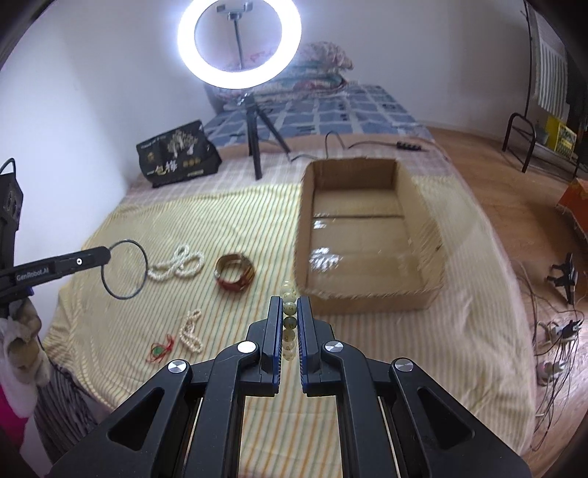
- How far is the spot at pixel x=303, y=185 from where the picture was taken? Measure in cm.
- Around 33.7 cm.
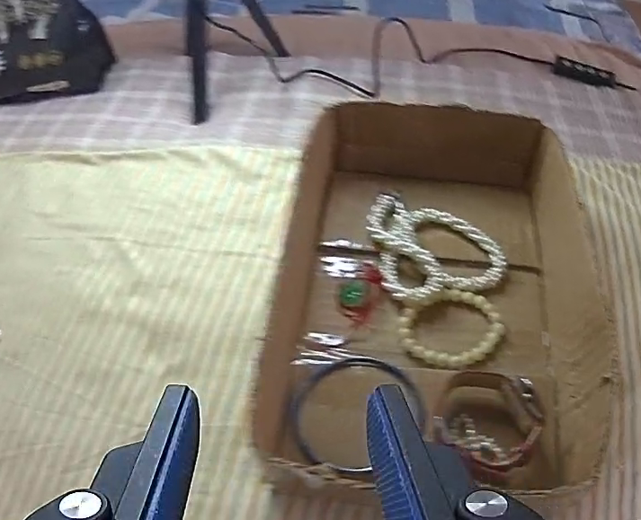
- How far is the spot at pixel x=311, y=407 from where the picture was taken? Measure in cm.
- Around 29.9 cm.
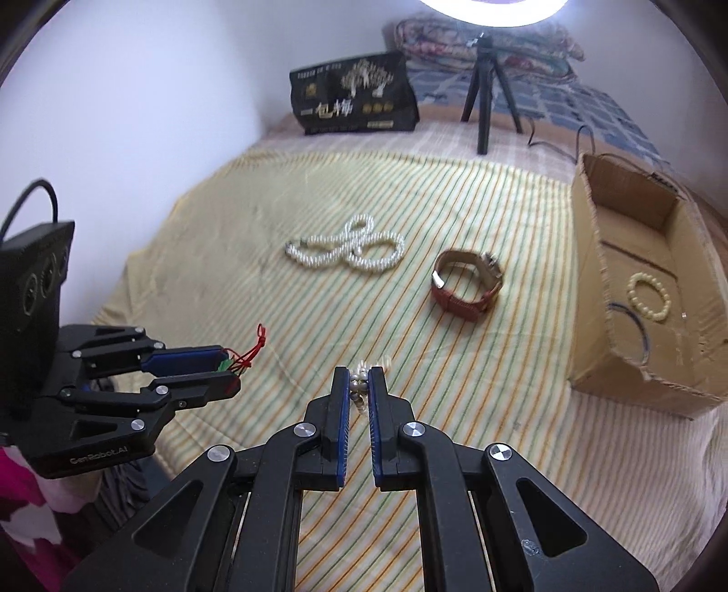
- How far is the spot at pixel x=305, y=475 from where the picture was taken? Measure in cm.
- Around 6.7 cm.
